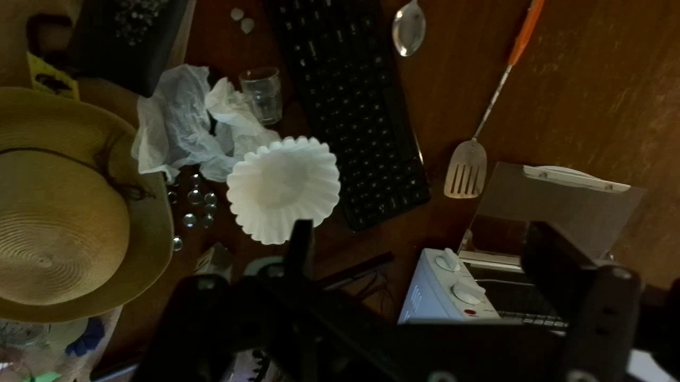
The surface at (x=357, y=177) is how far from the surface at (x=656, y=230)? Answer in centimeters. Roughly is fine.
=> That's roughly 59 centimeters.
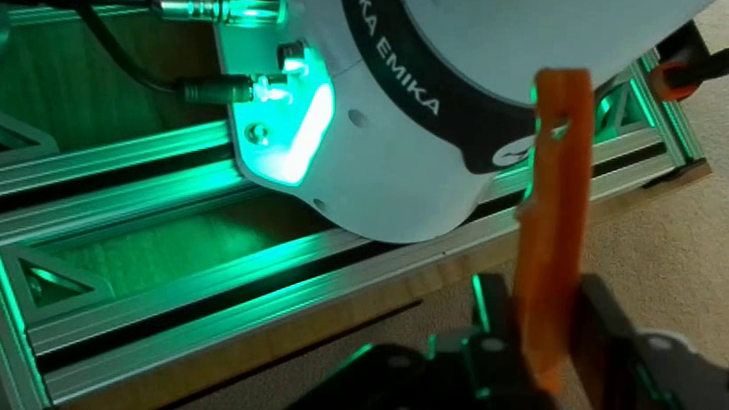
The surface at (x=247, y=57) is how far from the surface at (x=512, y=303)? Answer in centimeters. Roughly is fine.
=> That's roughly 25 centimeters.
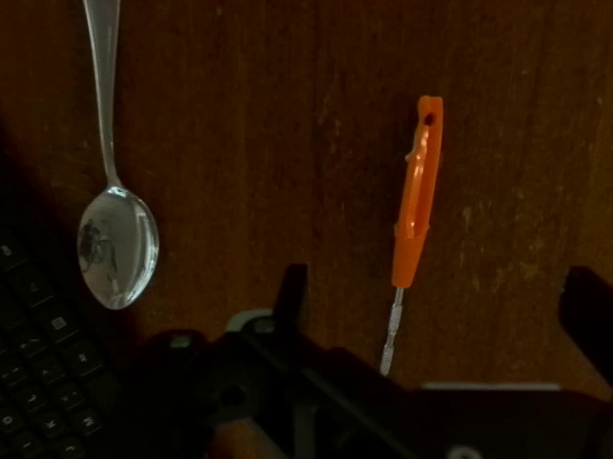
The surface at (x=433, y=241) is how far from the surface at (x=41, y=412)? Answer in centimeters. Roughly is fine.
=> That's roughly 25 centimeters.
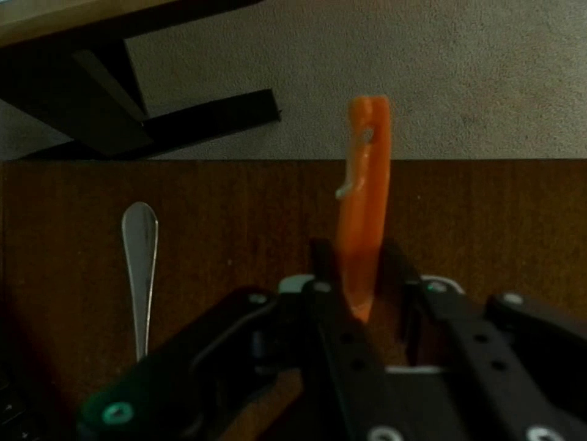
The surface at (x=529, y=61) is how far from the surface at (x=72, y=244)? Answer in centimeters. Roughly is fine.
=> That's roughly 122 centimeters.
